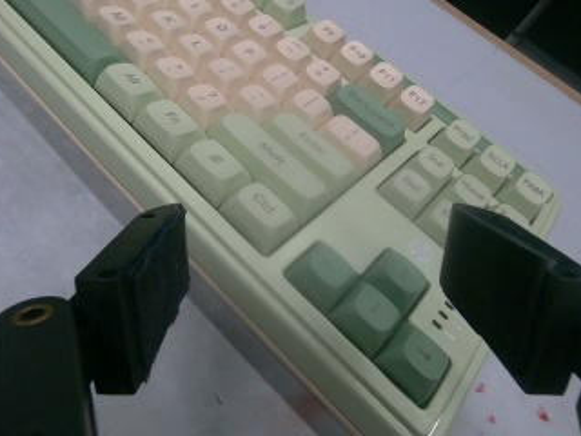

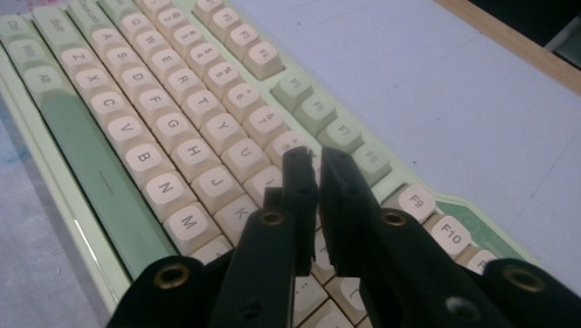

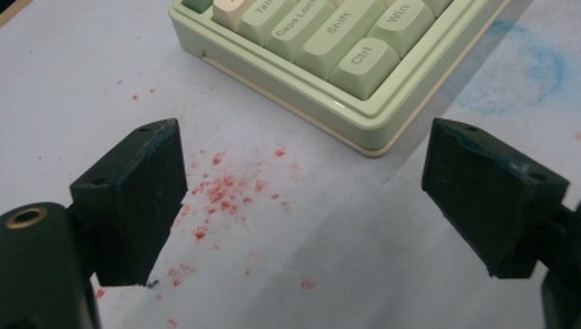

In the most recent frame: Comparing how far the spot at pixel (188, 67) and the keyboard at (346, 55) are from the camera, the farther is the spot at pixel (188, 67).
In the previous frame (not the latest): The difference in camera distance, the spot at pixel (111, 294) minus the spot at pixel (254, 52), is -6.0 cm.
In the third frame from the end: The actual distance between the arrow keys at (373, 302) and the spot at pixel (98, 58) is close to 13.2 cm.
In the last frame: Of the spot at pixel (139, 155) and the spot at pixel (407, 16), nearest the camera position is the spot at pixel (139, 155).
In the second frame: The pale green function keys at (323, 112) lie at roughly 15.3 cm from the camera.
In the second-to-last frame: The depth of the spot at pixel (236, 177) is 13.8 cm.
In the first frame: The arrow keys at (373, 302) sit 12.1 cm from the camera.
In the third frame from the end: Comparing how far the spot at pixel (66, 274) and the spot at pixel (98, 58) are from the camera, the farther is the spot at pixel (98, 58).
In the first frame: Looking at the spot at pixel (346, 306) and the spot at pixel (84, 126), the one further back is the spot at pixel (84, 126).
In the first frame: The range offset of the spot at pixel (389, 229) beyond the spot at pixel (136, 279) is 8.3 cm.
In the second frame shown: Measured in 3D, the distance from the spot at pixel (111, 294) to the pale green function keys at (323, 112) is 12.0 cm.
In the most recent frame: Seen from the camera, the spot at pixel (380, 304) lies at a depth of 11.2 cm.
